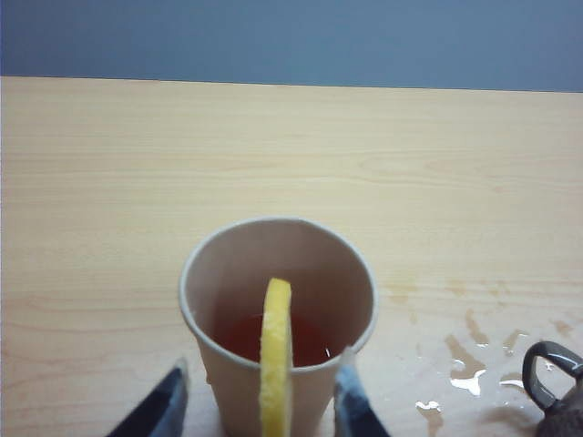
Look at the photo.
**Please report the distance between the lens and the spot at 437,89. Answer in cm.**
56.0 centimeters

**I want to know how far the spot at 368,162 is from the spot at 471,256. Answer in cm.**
13.9 centimeters

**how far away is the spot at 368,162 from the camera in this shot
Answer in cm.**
40.3 centimeters

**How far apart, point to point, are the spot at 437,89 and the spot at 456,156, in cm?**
17.5 centimeters

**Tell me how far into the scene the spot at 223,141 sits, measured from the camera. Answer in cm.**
41.4 centimeters

